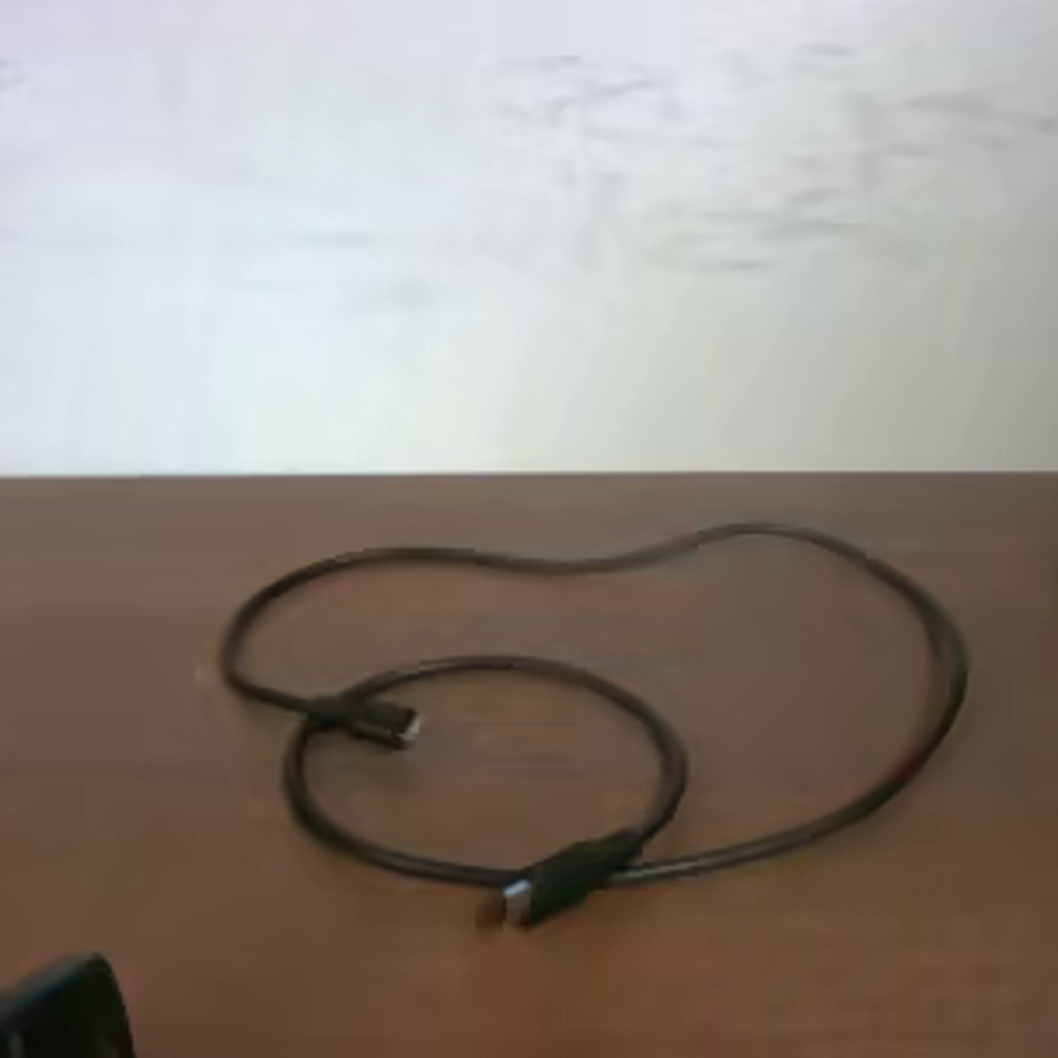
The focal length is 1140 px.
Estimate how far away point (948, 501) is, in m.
0.603
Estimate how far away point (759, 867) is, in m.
0.356
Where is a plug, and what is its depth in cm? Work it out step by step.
Location: (553, 885)
Edges: (488, 921), (644, 836)
Apparent span = √((644 - 488)² + (921 - 836)²) = 178 px
Physical span ≈ 5.4 cm
Depth = focal length · physical span / apparent span = 1140 · 5.4 / 178 = 34.6 cm
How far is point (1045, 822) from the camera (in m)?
0.378
